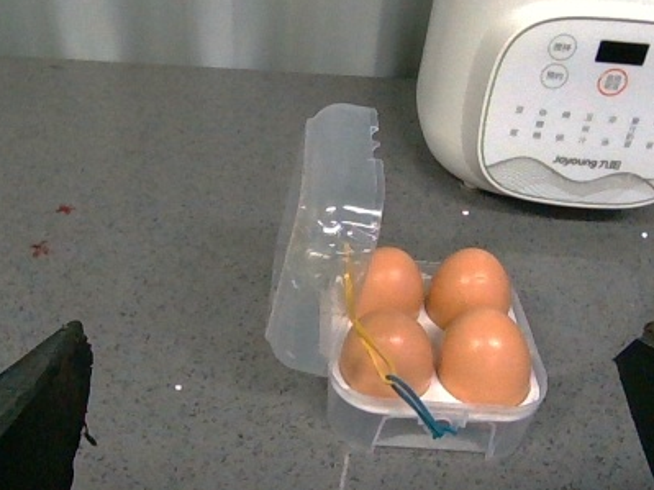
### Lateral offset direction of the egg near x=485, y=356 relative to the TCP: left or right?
My answer: right.

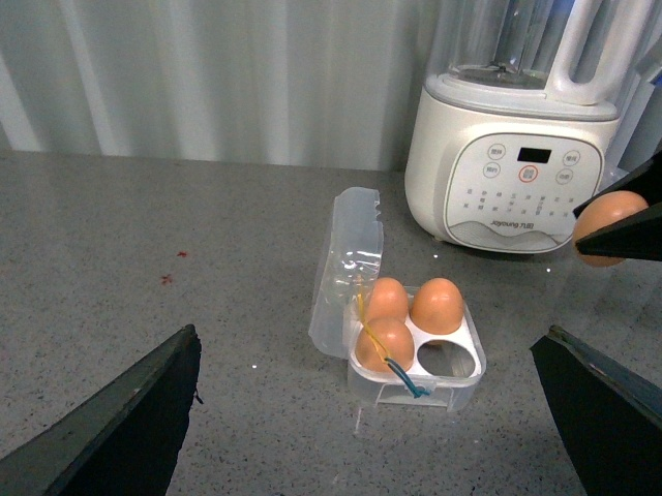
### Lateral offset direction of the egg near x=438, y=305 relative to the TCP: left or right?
My answer: right.

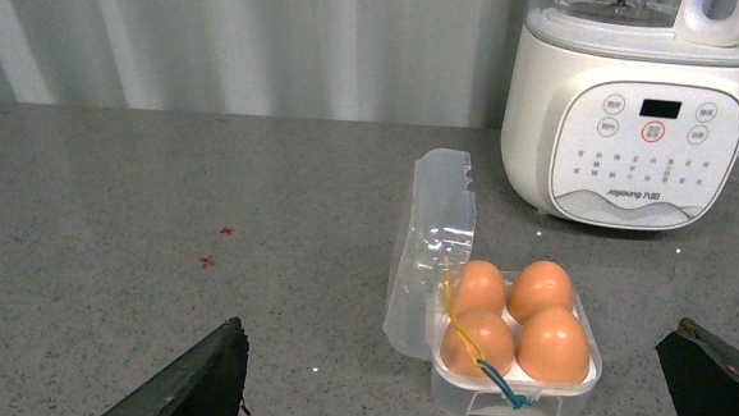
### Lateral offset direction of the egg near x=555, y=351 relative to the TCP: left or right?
My answer: right.

